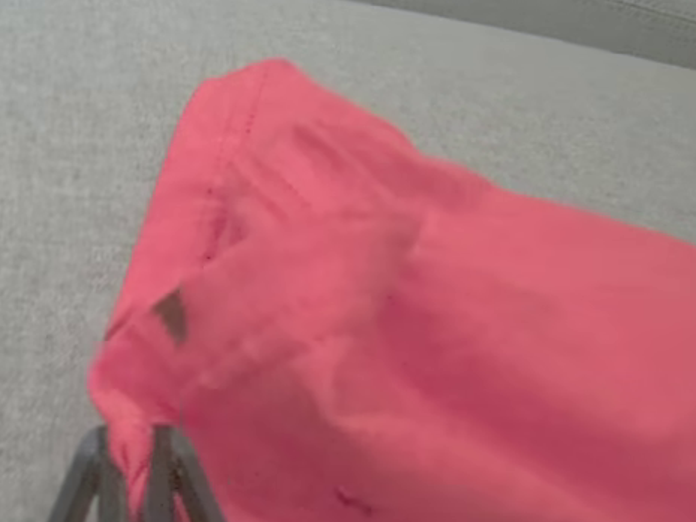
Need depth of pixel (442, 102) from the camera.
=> 26.8 cm
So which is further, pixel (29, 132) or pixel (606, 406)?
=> pixel (29, 132)
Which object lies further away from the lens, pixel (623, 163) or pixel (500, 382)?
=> pixel (623, 163)
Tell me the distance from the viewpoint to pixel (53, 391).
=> 13.0 cm
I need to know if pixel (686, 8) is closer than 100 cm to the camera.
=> yes
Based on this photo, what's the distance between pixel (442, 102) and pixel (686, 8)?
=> 37.8 cm
